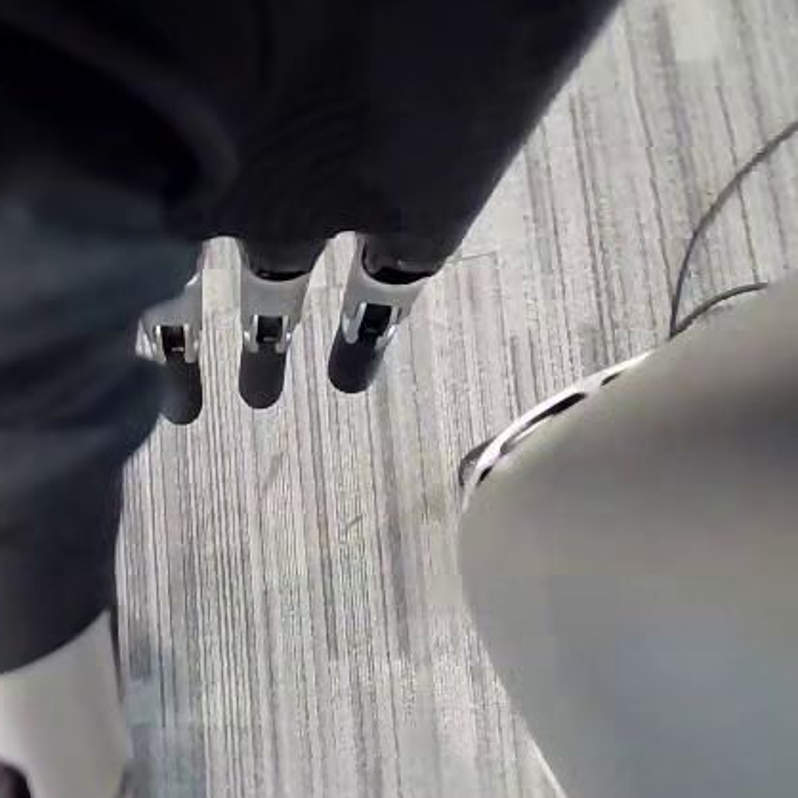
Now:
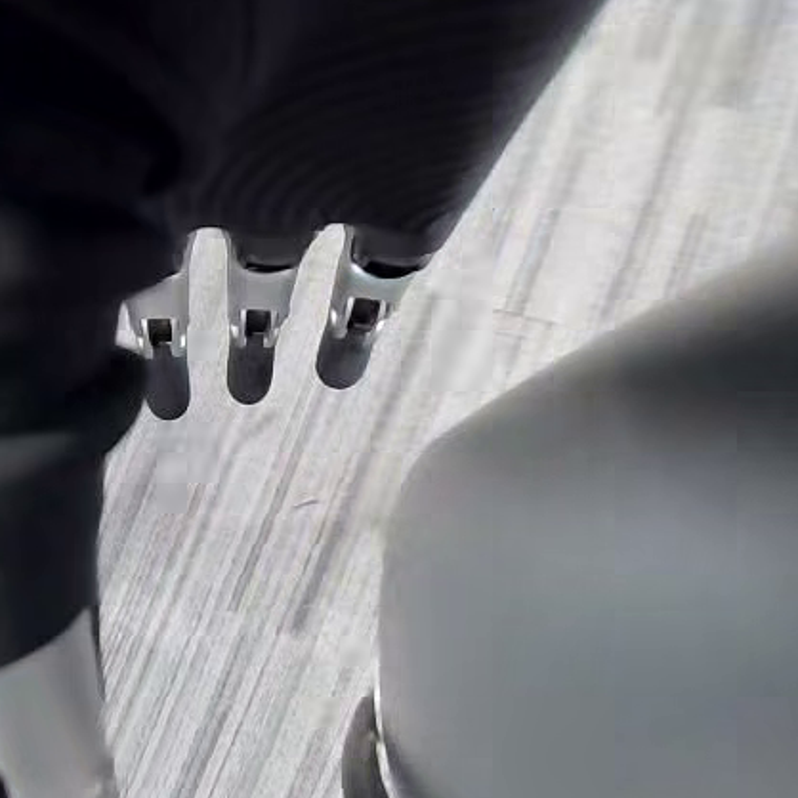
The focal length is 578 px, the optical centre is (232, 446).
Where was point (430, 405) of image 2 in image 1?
[426, 379]
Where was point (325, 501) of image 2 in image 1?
[368, 508]
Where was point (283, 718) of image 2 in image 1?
[433, 742]
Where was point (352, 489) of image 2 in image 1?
[392, 488]
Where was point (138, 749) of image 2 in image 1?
out of view
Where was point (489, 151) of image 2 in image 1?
on the gripper
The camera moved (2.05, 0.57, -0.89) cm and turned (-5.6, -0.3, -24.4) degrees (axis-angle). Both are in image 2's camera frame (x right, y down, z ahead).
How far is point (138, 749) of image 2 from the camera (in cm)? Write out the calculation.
Match in image 1: out of view, so can't triangulate
Depth ≈ 61.1 cm
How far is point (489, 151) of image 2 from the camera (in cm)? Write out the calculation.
Match in image 1: it moves with the camera, so can't triangulate
Depth ≈ 7.9 cm
